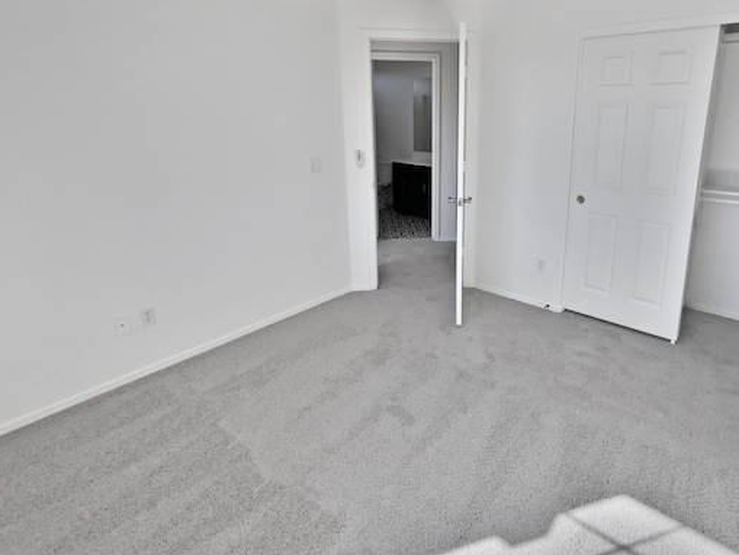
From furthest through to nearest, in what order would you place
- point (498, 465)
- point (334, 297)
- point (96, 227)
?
point (334, 297), point (96, 227), point (498, 465)

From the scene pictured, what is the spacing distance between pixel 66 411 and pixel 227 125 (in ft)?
6.28

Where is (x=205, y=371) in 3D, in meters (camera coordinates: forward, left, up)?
(3.37, 1.00, -0.58)

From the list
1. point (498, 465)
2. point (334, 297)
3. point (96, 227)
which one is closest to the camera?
point (498, 465)

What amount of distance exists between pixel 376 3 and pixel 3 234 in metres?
2.94

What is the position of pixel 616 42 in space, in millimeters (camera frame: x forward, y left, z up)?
(3435, -1578, 1493)

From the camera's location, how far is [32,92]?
267cm

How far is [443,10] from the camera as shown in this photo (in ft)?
13.8

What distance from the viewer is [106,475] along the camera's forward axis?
2.41 metres

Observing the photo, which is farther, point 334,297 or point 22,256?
point 334,297

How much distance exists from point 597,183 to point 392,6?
2.01 m

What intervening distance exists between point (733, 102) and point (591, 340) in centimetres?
191

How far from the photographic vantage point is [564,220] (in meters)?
3.96

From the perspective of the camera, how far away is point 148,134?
3.16 meters

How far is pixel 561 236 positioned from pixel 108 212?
9.86 ft

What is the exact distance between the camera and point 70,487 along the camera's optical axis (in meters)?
2.35

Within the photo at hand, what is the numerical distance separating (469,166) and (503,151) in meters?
0.33

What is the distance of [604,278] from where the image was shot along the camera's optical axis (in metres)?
3.83

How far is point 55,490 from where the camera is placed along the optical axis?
7.66ft

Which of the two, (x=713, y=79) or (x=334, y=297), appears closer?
(x=713, y=79)

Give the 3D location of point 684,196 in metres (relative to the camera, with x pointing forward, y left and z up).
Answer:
(3.30, -1.97, 0.50)

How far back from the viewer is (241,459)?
8.15 feet

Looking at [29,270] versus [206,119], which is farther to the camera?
[206,119]
